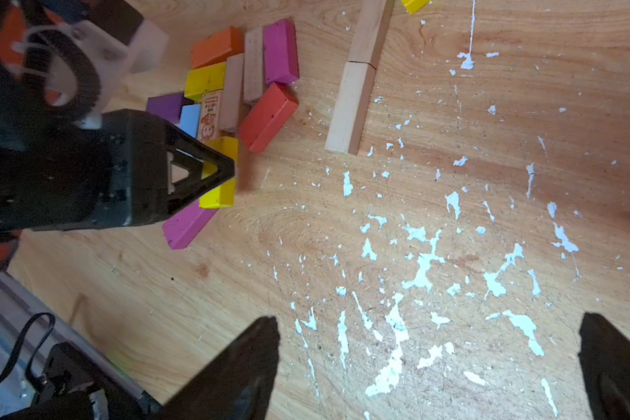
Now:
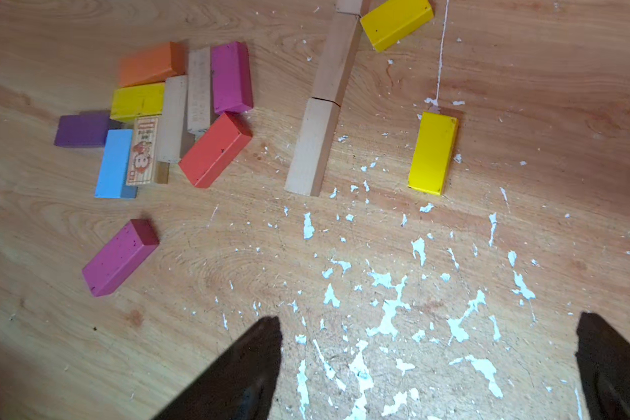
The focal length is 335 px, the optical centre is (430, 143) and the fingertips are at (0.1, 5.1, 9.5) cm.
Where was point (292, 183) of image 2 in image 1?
[330, 143]
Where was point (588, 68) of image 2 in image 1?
out of view
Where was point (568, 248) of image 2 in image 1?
[616, 197]
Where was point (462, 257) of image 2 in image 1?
[498, 209]
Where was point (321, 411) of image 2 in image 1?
[360, 360]
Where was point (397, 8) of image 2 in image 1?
out of view
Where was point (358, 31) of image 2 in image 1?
out of view
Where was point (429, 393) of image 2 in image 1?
[465, 348]
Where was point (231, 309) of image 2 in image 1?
[280, 262]
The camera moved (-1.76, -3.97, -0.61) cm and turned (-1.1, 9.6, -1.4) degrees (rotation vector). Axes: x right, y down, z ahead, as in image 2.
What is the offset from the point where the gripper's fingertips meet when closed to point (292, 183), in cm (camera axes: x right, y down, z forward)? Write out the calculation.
Same point in image 1: (330, 143)
Lens distortion: small
Corrected for the turn = (330, 143) rotated by (1.1, -9.6, 1.4) degrees = (265, 133)
Parallax in y = 133 - 183 = -50 px
Pixels from centre = 133 - 143 = -10 px
Depth = (focal length * move down - pixels from centre * move ahead) / parallax = (335 * (-3.97) - (-10) * (-0.61)) / (-50) = (-1329.95 - 6.1) / (-50) = -1336.05 / (-50) = 26.7 cm
Right of the camera: about -11.0 cm
Down from the camera: about 3.0 cm
From the fingertips = (right, down, depth) - fingertips = (-11.0, 3.0, 26.7) - (0.1, 5.1, 9.5) = (-11.1, -2.1, 17.2) cm
Would closing now pinch that exact spot? no
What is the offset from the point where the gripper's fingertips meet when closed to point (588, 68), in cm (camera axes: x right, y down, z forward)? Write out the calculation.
Same point in image 1: out of view, so can't triangulate
Estimated depth: about 26.5 cm
Right of the camera: about 12.5 cm
Down from the camera: about -5.5 cm
From the fingertips = (right, down, depth) - fingertips = (12.5, -5.5, 26.5) - (0.1, 5.1, 9.5) = (12.4, -10.6, 17.0) cm
Would closing now pinch that exact spot? no
